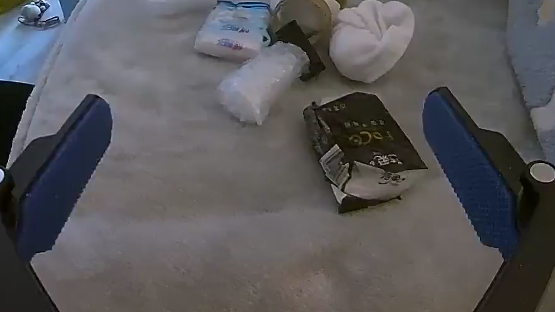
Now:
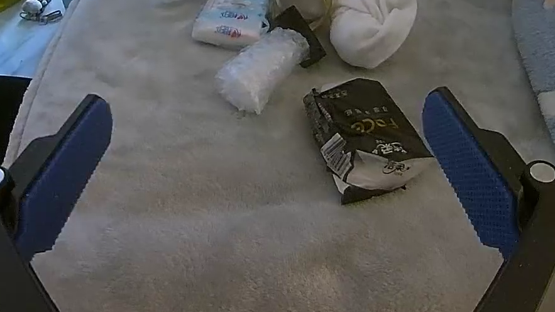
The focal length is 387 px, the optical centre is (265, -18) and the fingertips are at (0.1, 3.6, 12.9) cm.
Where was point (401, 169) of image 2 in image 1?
[397, 180]
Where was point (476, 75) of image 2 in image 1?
[468, 88]
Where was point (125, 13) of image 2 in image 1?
[126, 23]
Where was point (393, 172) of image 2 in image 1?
[389, 183]
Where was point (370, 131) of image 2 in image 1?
[367, 143]
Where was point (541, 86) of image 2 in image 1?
[533, 101]
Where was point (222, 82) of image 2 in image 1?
[223, 94]
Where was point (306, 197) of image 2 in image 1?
[303, 206]
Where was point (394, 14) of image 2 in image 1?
[391, 31]
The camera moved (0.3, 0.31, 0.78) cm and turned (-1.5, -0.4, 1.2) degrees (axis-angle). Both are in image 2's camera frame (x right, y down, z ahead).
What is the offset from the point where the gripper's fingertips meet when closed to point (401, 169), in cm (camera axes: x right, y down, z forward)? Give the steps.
Match in image 1: (397, 180)
Lens distortion: too large to triangulate
Estimated depth ≈ 18.3 cm
Right of the camera ≈ 7.4 cm
Down from the camera ≈ 10.2 cm
From the fingertips = (right, down, depth) − fingertips = (7.4, 10.2, 18.3) − (0.1, 3.6, 12.9) = (7.3, 6.6, 5.4) cm
Between the fingers? no
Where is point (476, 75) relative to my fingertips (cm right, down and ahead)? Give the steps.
Match in image 1: (468, 88)
Lens distortion: too large to triangulate
Estimated depth ≈ 26.4 cm
Right of the camera ≈ 16.5 cm
Down from the camera ≈ 7.3 cm
From the fingertips = (right, down, depth) − fingertips = (16.5, 7.3, 26.4) − (0.1, 3.6, 12.9) = (16.4, 3.7, 13.5) cm
Between the fingers? no
